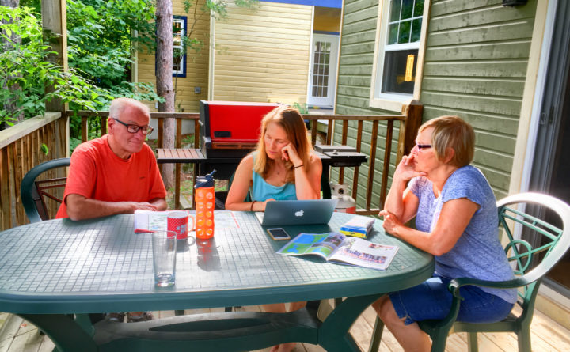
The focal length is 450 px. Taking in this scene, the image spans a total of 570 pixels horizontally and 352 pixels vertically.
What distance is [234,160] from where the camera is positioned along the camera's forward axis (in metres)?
3.30

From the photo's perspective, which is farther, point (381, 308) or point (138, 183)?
point (138, 183)

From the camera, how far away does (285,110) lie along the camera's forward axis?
2307 millimetres

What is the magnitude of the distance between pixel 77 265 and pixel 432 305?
123 centimetres

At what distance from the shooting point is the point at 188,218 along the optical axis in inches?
66.5

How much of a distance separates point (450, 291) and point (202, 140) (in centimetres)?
230

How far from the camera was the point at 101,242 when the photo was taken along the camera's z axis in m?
1.58

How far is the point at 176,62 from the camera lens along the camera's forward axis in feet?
36.5

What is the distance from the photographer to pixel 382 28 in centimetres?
539

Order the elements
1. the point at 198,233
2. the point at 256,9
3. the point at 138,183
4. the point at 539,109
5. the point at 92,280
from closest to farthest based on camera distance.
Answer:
the point at 92,280
the point at 198,233
the point at 138,183
the point at 539,109
the point at 256,9

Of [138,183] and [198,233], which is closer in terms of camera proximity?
[198,233]

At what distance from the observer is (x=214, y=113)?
325 cm

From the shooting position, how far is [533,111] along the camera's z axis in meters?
2.95

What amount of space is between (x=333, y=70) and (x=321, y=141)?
393cm

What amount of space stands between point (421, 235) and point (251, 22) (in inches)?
404

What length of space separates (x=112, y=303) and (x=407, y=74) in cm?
443

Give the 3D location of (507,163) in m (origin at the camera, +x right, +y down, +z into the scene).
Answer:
(1.60, -0.09, 3.26)

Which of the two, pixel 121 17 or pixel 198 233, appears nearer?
pixel 198 233

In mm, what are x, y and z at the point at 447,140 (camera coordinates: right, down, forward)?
(624, -137, 1736)

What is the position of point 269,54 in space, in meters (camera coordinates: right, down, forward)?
(-0.39, -3.03, 11.34)

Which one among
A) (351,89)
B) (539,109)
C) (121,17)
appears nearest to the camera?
(539,109)

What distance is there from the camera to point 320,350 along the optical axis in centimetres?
227

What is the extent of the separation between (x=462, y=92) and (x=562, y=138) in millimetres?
1108
